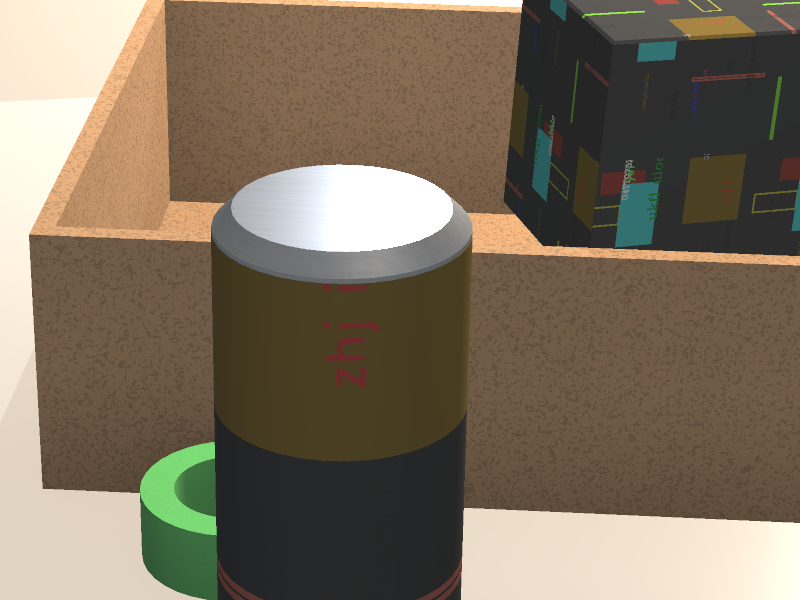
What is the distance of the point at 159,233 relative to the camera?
615mm

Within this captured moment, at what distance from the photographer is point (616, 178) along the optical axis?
0.649 m

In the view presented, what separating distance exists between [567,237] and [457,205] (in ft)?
0.611

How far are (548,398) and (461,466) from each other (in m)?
0.128

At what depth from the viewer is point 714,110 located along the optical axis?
0.650 m

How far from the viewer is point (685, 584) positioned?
1.991 feet

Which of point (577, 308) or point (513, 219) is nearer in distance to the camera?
point (577, 308)

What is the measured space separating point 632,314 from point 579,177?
60mm

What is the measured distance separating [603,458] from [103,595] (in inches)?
5.36

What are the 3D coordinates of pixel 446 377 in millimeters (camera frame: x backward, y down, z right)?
(-482, 16, 9)

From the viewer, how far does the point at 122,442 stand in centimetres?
63.8

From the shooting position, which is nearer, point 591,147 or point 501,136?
point 591,147

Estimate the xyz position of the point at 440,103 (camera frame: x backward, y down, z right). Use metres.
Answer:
(-0.798, -0.066, 0.014)

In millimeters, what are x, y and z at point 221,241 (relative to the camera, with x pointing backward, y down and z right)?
(-475, -12, -35)

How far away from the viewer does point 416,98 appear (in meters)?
0.798

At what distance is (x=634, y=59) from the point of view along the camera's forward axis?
2.080 feet

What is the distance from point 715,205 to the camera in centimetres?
66.4

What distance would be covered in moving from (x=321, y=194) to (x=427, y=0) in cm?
55.6

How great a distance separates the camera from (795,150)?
2.180 ft

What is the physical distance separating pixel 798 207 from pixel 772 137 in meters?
0.025
